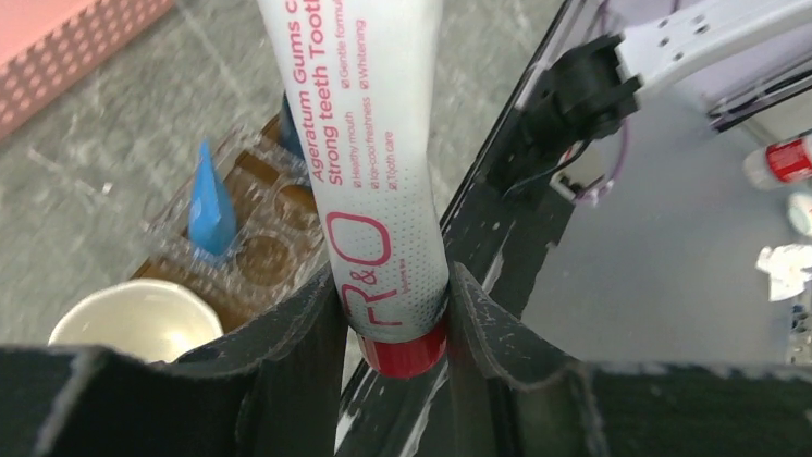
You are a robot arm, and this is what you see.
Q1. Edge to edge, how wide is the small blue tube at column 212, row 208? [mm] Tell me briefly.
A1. Roughly 23 mm.

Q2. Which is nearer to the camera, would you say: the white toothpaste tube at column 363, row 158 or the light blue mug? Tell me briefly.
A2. The white toothpaste tube is nearer the lens.

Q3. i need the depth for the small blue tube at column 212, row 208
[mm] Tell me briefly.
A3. 245 mm or so.

